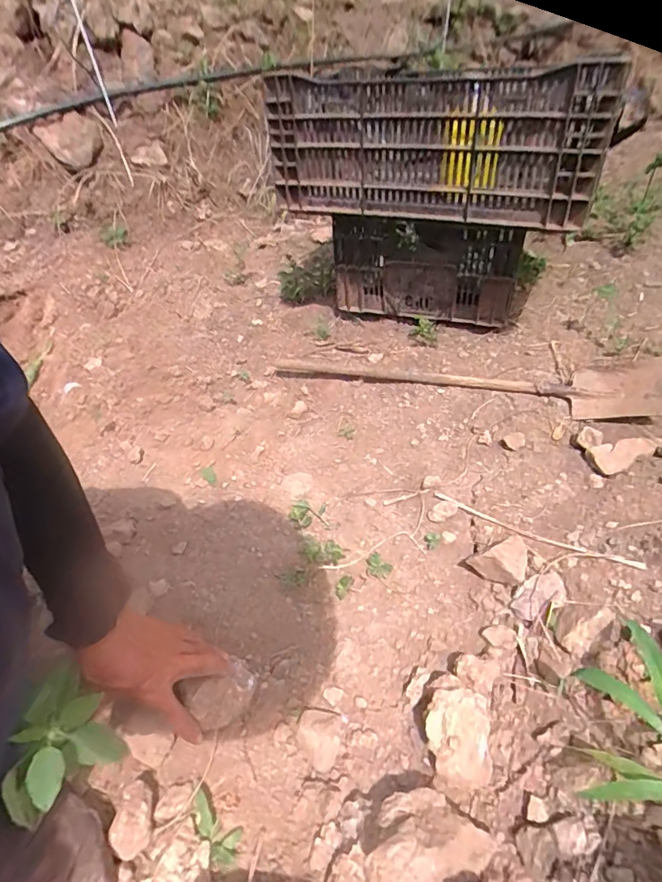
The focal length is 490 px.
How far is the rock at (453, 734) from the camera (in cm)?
48.1
